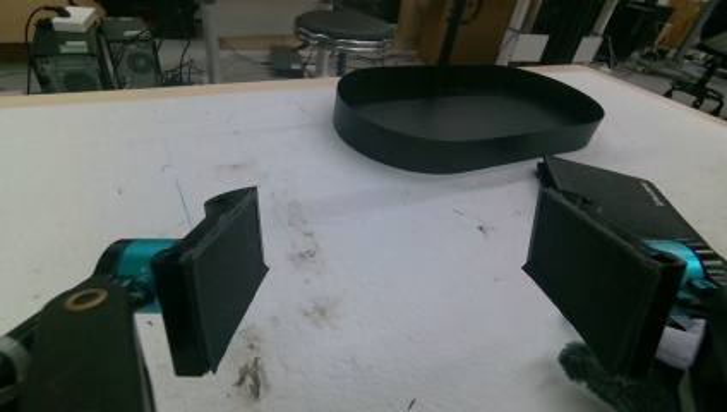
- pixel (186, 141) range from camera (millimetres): 285
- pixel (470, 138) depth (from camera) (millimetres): 359
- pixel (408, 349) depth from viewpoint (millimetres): 174
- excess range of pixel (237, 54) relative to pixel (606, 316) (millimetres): 2196
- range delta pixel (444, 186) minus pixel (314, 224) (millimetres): 54
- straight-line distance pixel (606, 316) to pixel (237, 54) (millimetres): 2533
